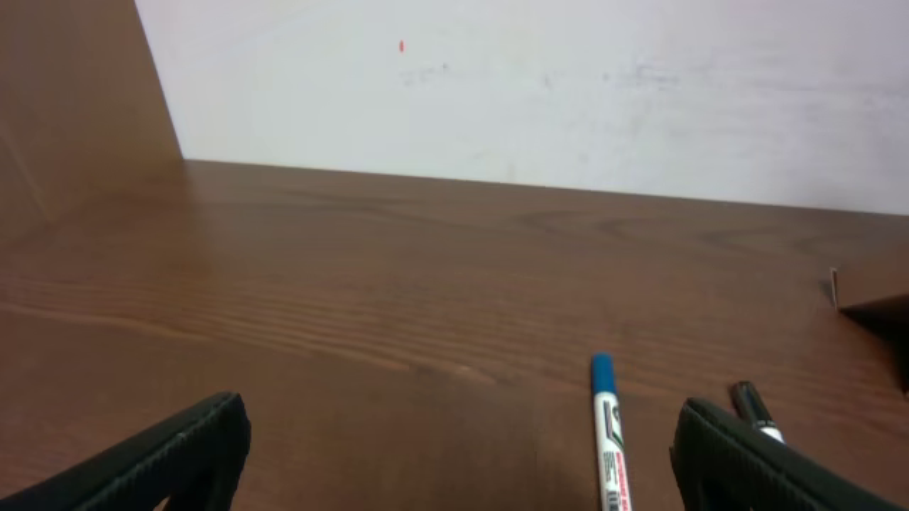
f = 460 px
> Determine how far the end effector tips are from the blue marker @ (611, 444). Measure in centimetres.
20.3 centimetres
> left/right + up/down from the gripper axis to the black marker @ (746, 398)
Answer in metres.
Right 0.189 metres and down 0.142 metres
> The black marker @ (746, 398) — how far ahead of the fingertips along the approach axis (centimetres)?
15.7 centimetres
